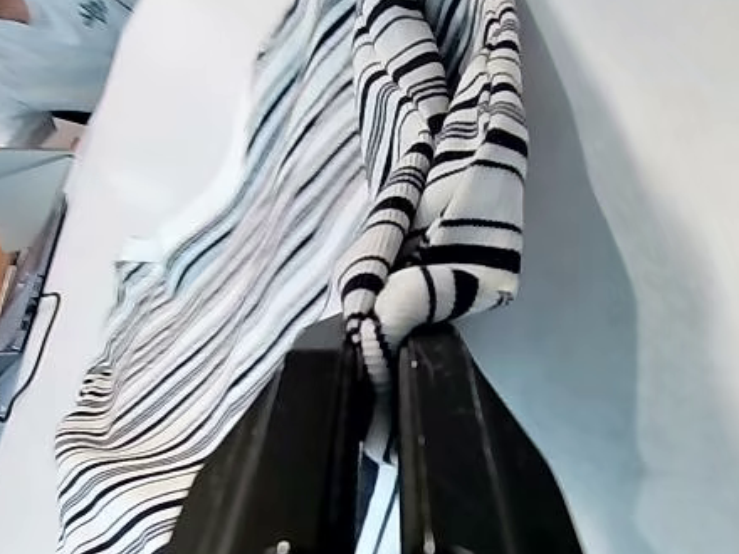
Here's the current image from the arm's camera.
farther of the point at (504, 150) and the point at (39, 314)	The point at (39, 314)
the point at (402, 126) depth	14.7 cm
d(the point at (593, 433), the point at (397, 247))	6.0 cm
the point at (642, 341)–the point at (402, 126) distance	8.5 cm
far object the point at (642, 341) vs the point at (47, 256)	The point at (47, 256)
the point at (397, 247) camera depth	9.6 cm
